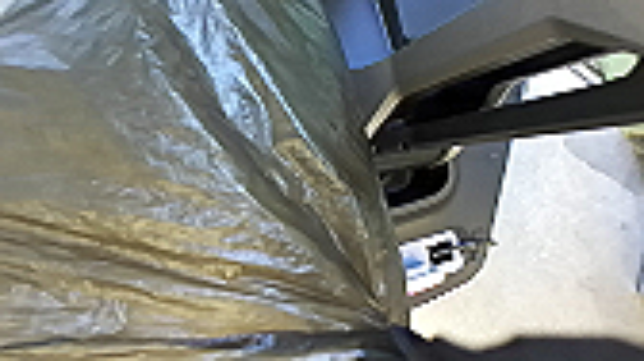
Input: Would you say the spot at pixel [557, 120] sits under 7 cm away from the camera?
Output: No.
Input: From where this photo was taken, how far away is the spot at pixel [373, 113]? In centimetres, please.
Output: 29.2 cm.
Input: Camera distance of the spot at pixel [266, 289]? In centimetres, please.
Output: 11.9 cm.
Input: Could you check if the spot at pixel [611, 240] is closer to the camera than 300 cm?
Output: Yes.
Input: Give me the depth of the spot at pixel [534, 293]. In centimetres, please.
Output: 116.4 cm.
